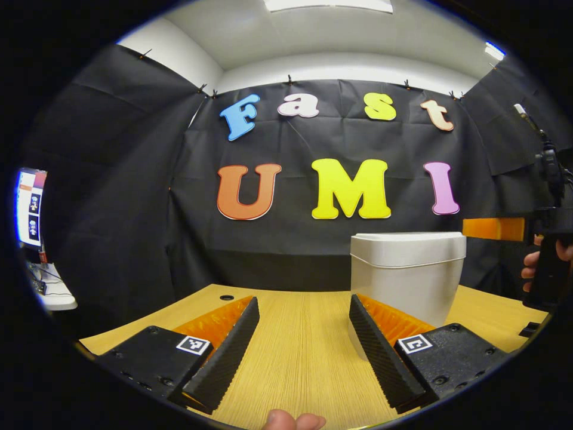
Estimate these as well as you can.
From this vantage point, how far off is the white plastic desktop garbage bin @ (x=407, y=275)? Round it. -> about 20 cm
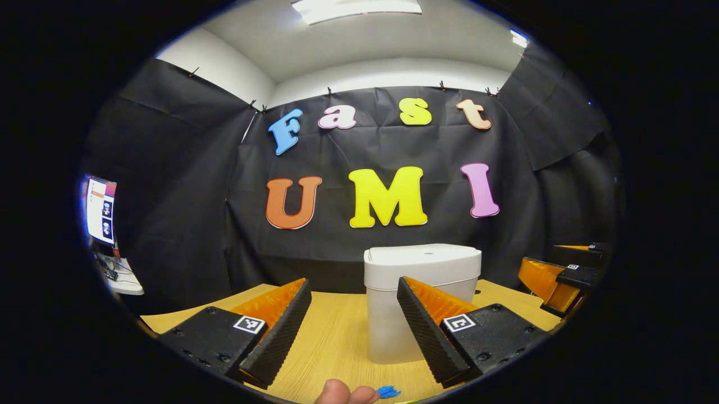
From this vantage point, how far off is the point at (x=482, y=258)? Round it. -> about 64 cm
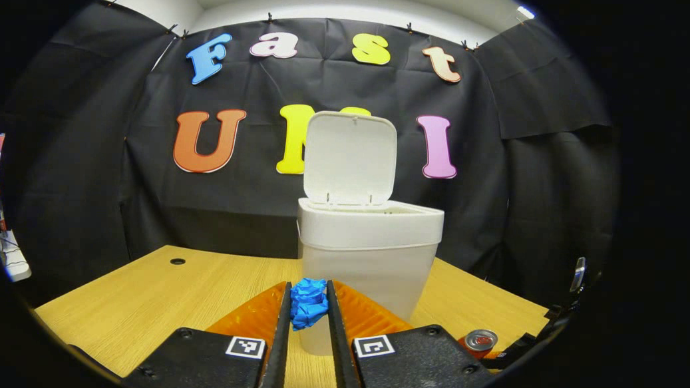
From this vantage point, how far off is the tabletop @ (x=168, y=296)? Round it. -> about 29 cm
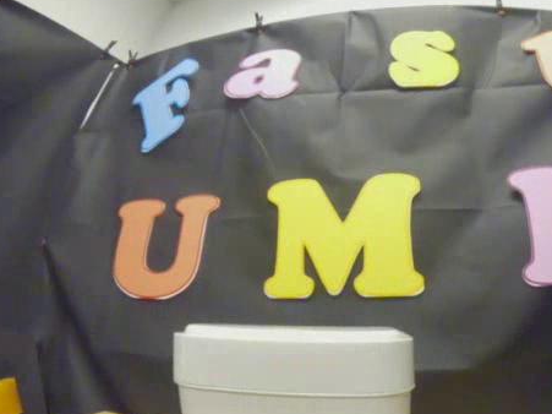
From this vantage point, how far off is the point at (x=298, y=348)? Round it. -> about 26 cm
